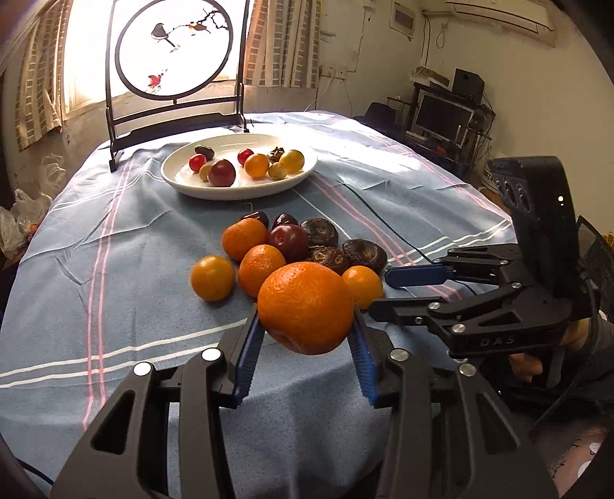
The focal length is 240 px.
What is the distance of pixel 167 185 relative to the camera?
32.3 cm

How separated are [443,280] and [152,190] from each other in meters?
0.371

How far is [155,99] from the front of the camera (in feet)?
1.263

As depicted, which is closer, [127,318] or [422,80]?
[127,318]

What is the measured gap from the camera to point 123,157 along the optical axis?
16.78 inches

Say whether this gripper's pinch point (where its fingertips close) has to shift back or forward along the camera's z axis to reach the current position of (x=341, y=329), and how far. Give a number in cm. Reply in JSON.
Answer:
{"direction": "back", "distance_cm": 3.3}

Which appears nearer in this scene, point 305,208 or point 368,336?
point 368,336

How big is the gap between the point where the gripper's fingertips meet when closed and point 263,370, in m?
0.056

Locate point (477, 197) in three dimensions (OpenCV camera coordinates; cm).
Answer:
(40.1, -12.6, 42.7)

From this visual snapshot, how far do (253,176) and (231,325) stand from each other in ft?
0.782

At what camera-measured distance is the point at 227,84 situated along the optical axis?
38.41 inches

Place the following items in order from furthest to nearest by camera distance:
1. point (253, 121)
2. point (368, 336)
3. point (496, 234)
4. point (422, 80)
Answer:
point (422, 80) → point (253, 121) → point (496, 234) → point (368, 336)

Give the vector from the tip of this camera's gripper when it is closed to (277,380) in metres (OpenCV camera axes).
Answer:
(-0.017, 0.049, 0.008)

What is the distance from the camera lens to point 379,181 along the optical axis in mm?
375

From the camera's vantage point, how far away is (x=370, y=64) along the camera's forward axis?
3.914ft

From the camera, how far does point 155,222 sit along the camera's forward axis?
0.248 m

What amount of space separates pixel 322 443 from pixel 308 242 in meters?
0.164

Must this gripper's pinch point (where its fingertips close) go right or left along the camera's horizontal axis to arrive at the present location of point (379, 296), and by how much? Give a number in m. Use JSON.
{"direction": "right", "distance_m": 0.061}

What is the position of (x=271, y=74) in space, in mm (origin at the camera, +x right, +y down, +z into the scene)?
(-161, -858, 896)

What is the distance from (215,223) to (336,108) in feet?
4.673

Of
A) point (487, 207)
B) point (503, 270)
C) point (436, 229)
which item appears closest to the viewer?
point (503, 270)

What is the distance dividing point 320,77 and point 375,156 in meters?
1.047

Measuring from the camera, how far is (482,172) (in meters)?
1.117

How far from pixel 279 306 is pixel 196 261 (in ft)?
0.507

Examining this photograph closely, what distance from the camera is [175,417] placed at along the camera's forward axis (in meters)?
0.100

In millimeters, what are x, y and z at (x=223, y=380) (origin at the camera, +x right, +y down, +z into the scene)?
(-27, 43, 67)
